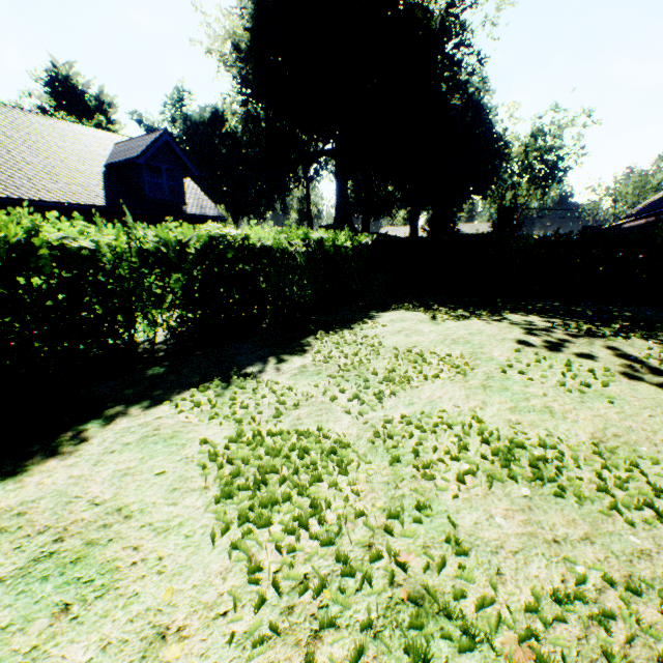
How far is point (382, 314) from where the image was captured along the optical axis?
965cm

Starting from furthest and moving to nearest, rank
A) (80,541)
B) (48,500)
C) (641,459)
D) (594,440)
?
1. (594,440)
2. (641,459)
3. (48,500)
4. (80,541)

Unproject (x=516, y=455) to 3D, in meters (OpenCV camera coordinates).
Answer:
(1.88, 1.26, 3.38)

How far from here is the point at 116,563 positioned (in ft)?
6.80

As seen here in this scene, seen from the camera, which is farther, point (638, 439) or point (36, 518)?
point (638, 439)

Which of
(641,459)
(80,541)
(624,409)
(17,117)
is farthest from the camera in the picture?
(17,117)

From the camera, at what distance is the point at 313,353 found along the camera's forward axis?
618cm

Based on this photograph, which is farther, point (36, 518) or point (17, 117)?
point (17, 117)

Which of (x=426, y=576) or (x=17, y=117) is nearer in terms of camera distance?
(x=426, y=576)

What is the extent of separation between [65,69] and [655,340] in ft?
186

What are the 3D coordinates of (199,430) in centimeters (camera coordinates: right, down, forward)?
(-145, 109, 364)

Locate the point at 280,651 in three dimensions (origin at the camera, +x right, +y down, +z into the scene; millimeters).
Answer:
(-251, 1565, 1623)

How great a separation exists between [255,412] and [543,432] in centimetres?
342

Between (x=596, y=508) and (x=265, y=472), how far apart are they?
2.72m

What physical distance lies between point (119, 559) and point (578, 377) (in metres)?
6.21

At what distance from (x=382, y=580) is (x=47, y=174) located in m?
17.2

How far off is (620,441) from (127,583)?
15.4 feet

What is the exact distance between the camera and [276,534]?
217 cm

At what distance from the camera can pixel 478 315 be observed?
9398mm

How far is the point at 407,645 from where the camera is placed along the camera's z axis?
5.27ft

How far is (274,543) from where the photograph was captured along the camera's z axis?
224 centimetres

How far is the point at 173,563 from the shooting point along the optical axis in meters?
2.08

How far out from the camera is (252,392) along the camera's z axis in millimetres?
4691
